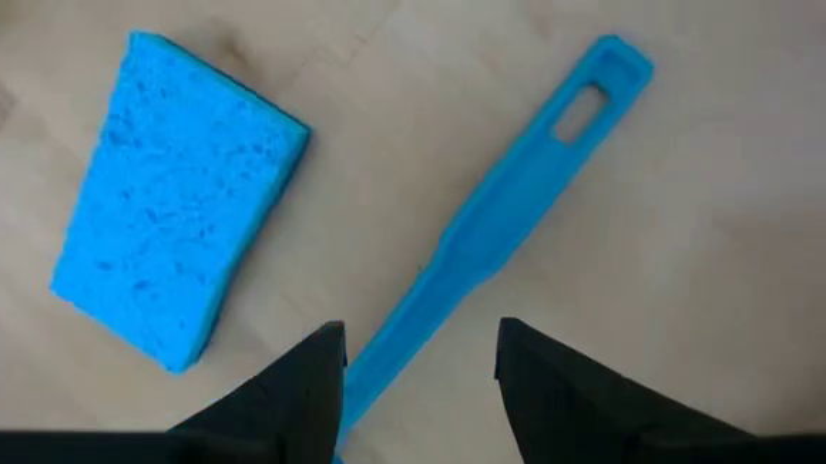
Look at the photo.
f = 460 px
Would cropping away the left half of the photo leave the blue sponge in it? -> no
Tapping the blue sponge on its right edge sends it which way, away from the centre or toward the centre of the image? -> away from the centre
